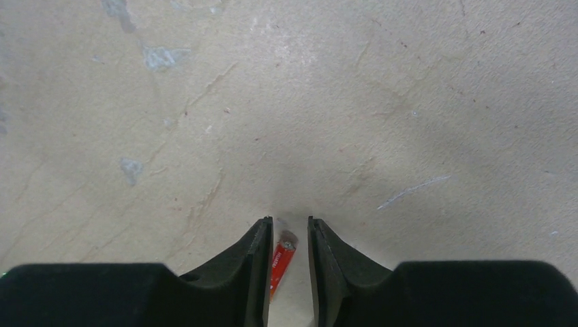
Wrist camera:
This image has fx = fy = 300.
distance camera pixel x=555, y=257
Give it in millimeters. 135
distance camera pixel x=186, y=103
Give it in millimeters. 159
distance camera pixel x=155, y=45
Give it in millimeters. 155
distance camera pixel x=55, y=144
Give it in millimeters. 188
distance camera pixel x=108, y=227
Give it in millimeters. 196
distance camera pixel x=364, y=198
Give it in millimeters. 149
